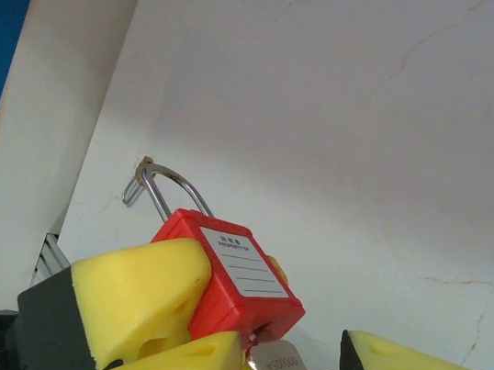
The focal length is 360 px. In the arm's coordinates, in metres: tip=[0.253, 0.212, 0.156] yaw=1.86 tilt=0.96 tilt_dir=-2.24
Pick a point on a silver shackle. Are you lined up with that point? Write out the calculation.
Silver shackle: pixel (174, 195)
Going straight down, the gripper lands at: (453, 333)
Gap right in the image ≈ -0.290 m
Gap up in the image ≈ 0.145 m
Image right, in the arm's axes = (cos(yaw), sin(yaw)) = (cos(1.86), sin(1.86)) = (-0.285, 0.958)
Image up, in the arm's axes = (-sin(yaw), cos(yaw)) = (-0.958, -0.285)
Move = gap right * image right + gap up * image up = -0.290 * (-0.285, 0.958) + 0.145 * (-0.958, -0.285) = (-0.056, -0.319) m
Target = tip + move = (0.253, 0.212) + (-0.056, -0.319) = (0.197, -0.107) m
Length of the move = sqrt((-0.056)^2 + (-0.319)^2) = 0.324 m
Lined up (within 0.02 m)? 0.324 >= 0.02, so no
